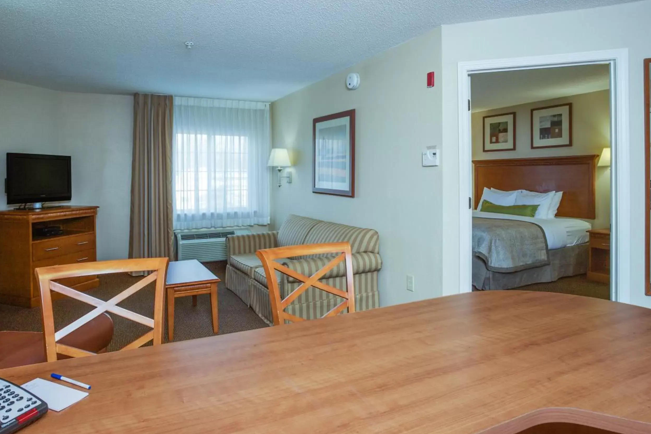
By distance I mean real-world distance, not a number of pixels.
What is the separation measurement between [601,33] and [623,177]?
0.93 meters

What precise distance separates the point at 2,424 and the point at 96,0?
258 cm

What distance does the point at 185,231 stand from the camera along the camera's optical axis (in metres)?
5.57

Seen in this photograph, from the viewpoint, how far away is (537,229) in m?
4.69

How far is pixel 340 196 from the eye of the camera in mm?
4339

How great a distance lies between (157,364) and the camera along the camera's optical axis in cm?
98

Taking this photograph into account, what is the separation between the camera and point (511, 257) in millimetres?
4298

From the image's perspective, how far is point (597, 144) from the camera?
5.48 meters

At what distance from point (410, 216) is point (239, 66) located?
2.17 metres

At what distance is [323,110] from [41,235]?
318 cm

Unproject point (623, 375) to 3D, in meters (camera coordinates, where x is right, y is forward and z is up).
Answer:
(0.66, 0.96, -0.35)

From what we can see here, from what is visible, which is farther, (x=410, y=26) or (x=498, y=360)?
(x=410, y=26)

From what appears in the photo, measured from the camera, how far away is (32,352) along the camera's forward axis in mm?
1839

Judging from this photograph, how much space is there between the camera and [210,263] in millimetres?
5816

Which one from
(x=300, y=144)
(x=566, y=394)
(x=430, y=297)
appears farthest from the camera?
(x=300, y=144)

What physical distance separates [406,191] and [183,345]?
256 cm

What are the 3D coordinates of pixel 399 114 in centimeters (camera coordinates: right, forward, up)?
(60, 343, 83)

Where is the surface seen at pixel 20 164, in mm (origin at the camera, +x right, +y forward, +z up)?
(-3139, 4273, 535)

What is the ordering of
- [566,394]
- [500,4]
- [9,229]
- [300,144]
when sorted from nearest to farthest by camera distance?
1. [566,394]
2. [500,4]
3. [9,229]
4. [300,144]

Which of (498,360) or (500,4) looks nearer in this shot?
(498,360)

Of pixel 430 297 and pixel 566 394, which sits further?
pixel 430 297

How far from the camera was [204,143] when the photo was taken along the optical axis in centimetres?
563

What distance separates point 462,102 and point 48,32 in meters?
3.03
